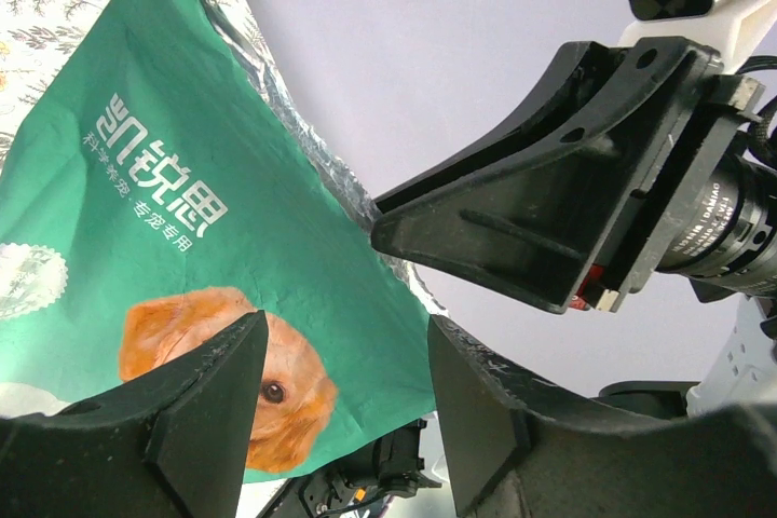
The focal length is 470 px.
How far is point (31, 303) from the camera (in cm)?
20.6
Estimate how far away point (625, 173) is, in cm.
16.0
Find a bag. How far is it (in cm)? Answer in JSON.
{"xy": [169, 226], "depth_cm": 19.3}
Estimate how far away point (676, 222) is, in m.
0.17
